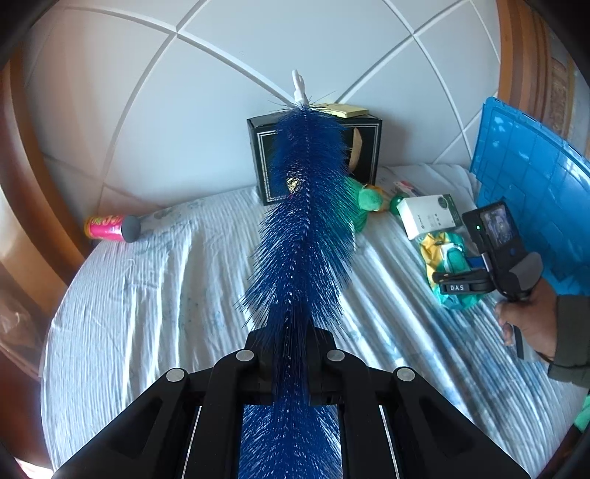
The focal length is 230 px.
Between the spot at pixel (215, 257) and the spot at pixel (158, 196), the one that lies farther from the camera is the spot at pixel (158, 196).
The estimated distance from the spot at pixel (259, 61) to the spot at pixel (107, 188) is 508 mm.
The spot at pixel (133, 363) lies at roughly 258 mm from the camera.
